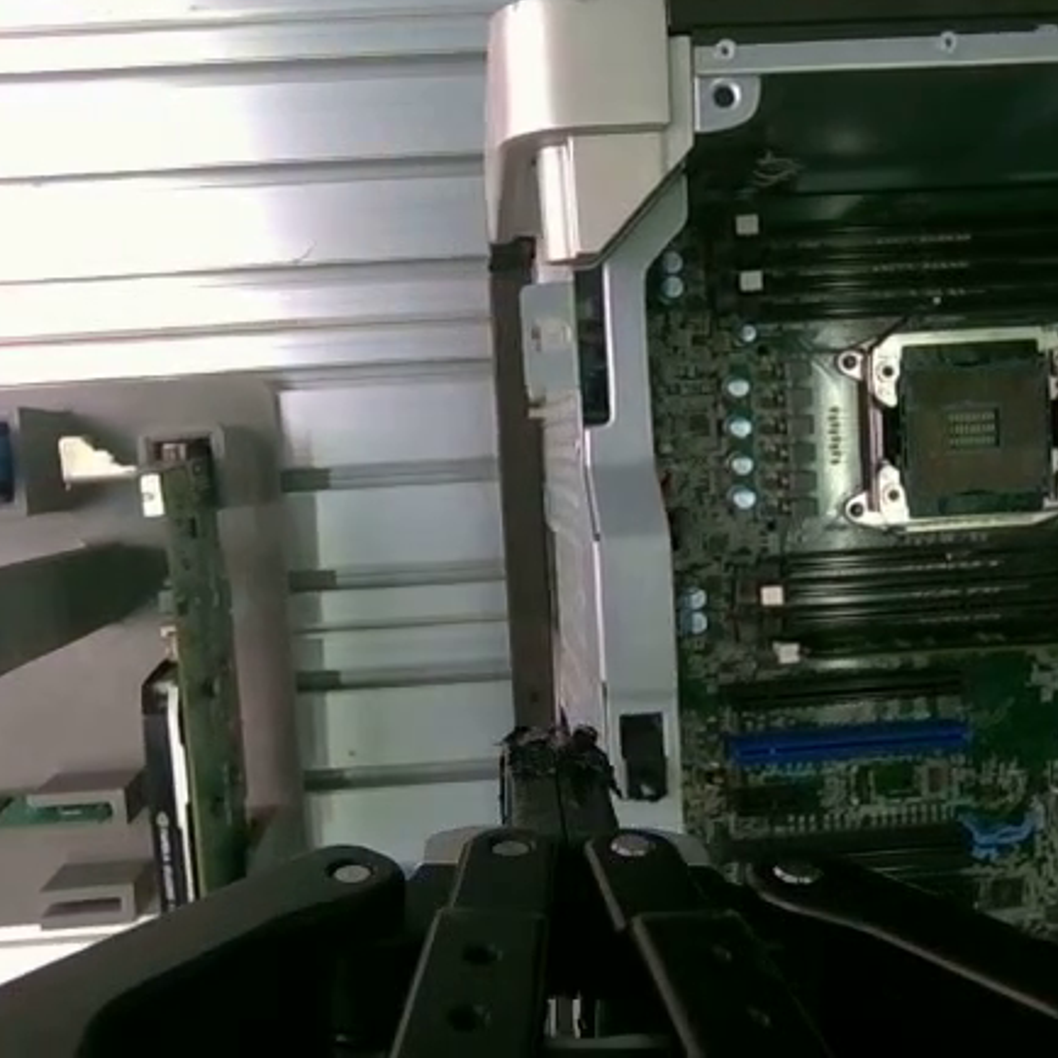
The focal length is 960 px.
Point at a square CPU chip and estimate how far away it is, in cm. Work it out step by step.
Location: (976, 422)
Endpoints: (969, 345), (979, 513)
Span in pixels = √((979 - 969)² + (513 - 345)²) = 168 px
Real span ≈ 6.4 cm
Depth = focal length · real span / span in pixels = 960 · 6.4 / 168 = 36.6 cm
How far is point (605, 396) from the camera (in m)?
0.227
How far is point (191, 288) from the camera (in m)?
0.372
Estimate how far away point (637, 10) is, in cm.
20.8
